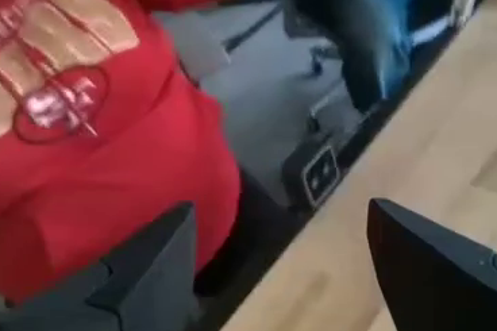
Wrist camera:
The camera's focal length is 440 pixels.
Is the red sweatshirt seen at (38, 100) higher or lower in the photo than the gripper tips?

Higher

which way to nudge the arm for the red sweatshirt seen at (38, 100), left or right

Left

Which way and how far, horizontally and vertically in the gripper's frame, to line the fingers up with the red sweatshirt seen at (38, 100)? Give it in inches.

8.6 in left, then 2.3 in down

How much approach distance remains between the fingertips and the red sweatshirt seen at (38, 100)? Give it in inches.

About 12.6 in

